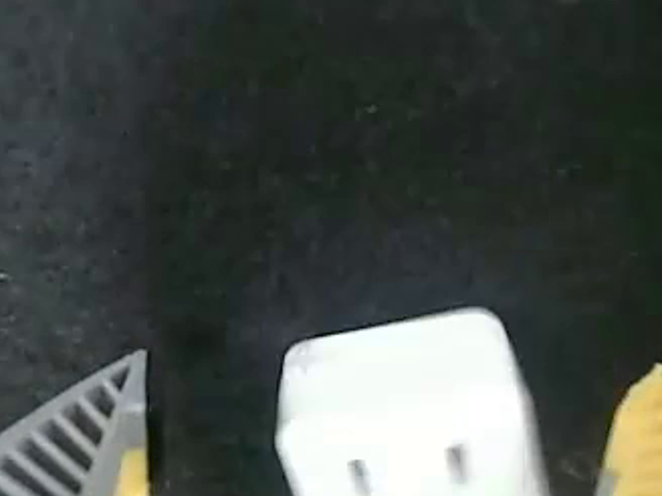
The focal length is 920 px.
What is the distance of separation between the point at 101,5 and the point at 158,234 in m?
0.030

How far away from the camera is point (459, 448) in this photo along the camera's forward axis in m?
0.118

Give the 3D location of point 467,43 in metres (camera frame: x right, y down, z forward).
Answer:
(0.016, -0.024, 0.112)

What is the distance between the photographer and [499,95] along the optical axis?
11.5 cm

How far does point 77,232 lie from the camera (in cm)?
11.5

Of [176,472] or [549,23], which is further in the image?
[176,472]

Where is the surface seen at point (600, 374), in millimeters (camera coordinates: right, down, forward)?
(37, 17, 134)

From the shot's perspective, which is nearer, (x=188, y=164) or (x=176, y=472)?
(x=188, y=164)

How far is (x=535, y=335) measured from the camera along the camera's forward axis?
130 mm

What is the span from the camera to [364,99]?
4.43 inches

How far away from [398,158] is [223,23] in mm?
28

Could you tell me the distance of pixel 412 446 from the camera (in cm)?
11.7

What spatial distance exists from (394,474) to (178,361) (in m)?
0.032

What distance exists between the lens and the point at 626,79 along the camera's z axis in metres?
0.116

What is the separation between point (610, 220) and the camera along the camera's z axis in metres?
0.124

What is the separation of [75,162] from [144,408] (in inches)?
1.25

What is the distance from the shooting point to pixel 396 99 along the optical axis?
113 millimetres

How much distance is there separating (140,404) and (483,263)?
0.158ft

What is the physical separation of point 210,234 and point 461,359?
0.035 m

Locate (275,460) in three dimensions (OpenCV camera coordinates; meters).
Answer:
(-0.008, 0.031, 0.134)
